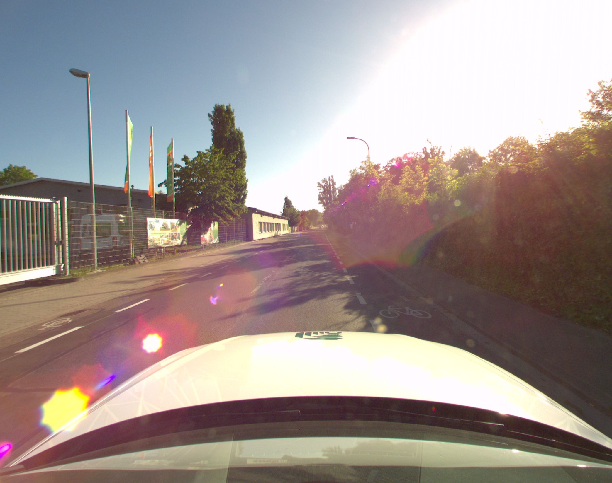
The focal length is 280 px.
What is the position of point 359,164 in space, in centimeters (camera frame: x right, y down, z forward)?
(506, -711, 2601)

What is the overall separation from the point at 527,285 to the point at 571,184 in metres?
2.00

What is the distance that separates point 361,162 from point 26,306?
23.9 m

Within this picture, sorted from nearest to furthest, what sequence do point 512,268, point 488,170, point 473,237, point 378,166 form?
point 512,268
point 488,170
point 473,237
point 378,166

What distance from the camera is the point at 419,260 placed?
10.9 m

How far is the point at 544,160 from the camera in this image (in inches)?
191

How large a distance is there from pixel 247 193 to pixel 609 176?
28.0m

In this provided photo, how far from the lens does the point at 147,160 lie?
52.4ft

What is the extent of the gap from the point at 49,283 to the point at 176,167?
12.0 m

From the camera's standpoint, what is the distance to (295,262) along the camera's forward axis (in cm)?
1209

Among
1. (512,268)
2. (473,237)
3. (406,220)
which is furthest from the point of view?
(406,220)

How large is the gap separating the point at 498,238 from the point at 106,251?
13.1m

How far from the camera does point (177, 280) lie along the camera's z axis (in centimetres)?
955

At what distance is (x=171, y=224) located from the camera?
53.0 feet

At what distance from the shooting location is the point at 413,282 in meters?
7.32

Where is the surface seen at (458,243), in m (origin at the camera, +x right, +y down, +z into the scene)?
(4.53, 0.04, 8.33)

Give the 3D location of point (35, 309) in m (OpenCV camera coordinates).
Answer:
(-5.94, 1.45, 6.55)

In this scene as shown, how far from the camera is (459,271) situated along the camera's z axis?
319 inches

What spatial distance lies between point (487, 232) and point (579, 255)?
2362 mm

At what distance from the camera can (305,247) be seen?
65.6 ft

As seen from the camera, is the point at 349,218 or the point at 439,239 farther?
the point at 349,218

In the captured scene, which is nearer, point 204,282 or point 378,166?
point 204,282
